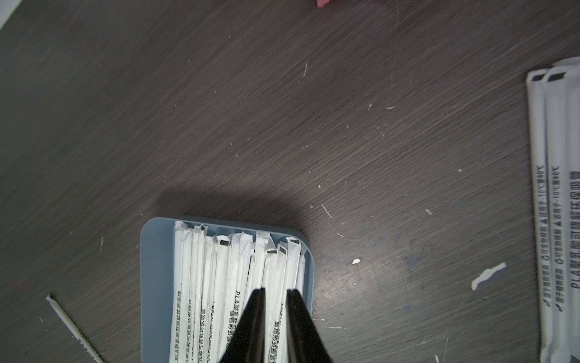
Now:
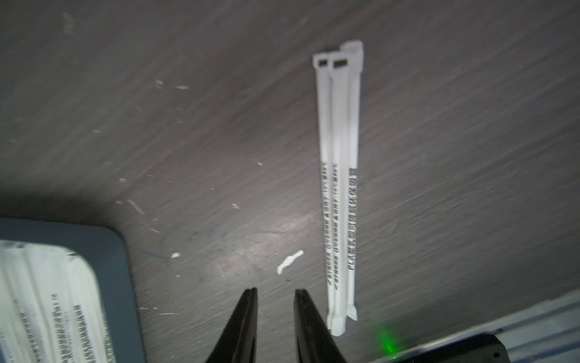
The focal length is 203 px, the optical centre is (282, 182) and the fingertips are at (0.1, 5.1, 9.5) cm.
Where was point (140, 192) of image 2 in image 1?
[333, 198]
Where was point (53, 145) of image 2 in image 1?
[267, 158]
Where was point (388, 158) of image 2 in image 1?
out of view
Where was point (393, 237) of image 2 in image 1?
out of view
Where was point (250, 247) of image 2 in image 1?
[440, 256]
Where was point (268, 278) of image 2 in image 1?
[459, 294]
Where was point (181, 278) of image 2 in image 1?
[357, 287]
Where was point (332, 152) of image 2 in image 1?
[549, 156]
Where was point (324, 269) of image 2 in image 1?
[535, 287]
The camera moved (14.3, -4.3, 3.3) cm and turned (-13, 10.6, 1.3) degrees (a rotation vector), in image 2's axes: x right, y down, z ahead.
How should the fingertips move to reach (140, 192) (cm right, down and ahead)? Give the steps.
In image 1: (333, 198)
Lens distortion: small
With the camera's turn undone = (333, 198) rotated by (13, -10.6, -1.3) degrees = (294, 151)
Shift in x = 294 - 140 = 154 px
Pixels from centre = 294 - 282 = 12 px
Depth = (focal length * move right - pixels from centre * move ahead) / shift = (203 * 14.3 - 12 * 3.3) / 154 = (2902.9 - 39.6) / 154 = 2863.3 / 154 = 18.6 cm
Right of the camera = (x - centre x) * depth / focal length = (140 - 282) * 18.6 / 203 = -13.0 cm
Down from the camera = (y - centre y) * depth / focal length = (192 - 182) * 18.6 / 203 = 0.9 cm
From the fingertips = (right, down, depth) - fingertips = (-13.0, 0.9, 18.6) - (0.1, 5.1, 9.5) = (-13.1, -4.2, 9.1) cm
Between the fingers? no
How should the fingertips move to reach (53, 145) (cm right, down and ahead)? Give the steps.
In image 1: (267, 158)
Lens distortion: small
With the camera's turn undone = (267, 158) rotated by (13, -10.6, -1.3) degrees = (225, 108)
Shift in x = 225 - 53 = 172 px
Pixels from centre = 225 - 282 = -57 px
Depth = (focal length * move right - pixels from centre * move ahead) / shift = (203 * 14.3 - (-57) * 3.3) / 172 = (2902.9 - (-188.1)) / 172 = 3091 / 172 = 18.0 cm
Right of the camera ~ -20.3 cm
Down from the camera ~ -3.1 cm
From the fingertips = (right, down, depth) - fingertips = (-20.3, -3.1, 18.0) - (0.1, 5.1, 9.5) = (-20.4, -8.2, 8.5) cm
Between the fingers? no
